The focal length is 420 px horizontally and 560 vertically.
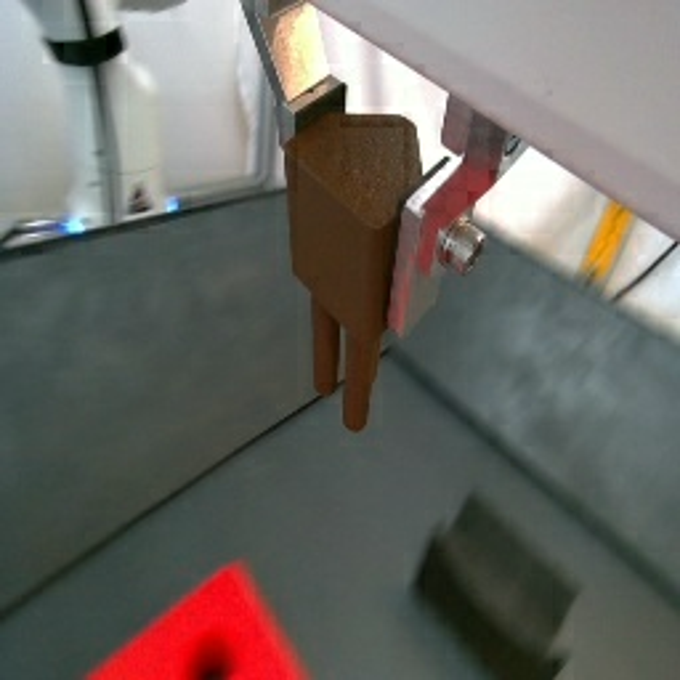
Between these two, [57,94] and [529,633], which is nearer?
[529,633]

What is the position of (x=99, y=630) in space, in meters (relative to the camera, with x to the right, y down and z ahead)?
(-0.191, 0.178, 0.338)

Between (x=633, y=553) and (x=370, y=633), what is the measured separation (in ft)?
1.072

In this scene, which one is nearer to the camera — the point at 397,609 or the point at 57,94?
the point at 397,609

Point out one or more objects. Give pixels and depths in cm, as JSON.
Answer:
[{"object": "red board", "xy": [197, 638], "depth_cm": 30.0}, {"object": "dark fixture", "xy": [498, 585], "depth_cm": 41.9}]

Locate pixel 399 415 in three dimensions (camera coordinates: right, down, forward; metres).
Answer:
(0.093, 0.075, 0.569)

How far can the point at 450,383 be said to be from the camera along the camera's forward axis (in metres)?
0.601

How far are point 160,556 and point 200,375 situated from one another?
0.142 metres

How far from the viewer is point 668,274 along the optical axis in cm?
57.8

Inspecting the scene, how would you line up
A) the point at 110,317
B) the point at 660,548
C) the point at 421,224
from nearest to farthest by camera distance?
the point at 421,224, the point at 110,317, the point at 660,548

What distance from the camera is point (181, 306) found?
45.0 cm

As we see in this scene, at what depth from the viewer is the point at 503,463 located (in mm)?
544

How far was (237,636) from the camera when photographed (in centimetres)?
30.5

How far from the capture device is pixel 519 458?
0.542m

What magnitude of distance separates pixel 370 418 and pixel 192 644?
12.27 inches

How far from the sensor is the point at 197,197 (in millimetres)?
957

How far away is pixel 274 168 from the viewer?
102.4 centimetres

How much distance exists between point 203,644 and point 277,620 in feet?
0.269
